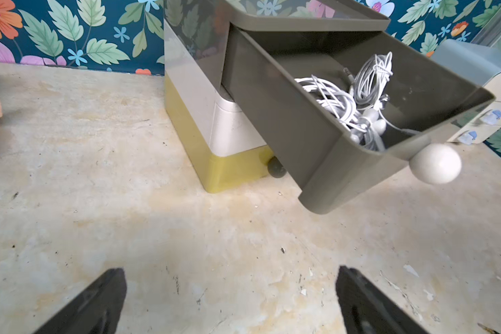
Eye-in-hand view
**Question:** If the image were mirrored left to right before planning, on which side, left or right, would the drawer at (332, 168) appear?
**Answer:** Left

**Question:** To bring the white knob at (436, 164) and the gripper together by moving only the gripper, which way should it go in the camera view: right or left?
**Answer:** Right

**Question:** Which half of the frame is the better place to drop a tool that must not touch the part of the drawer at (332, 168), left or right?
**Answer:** Left

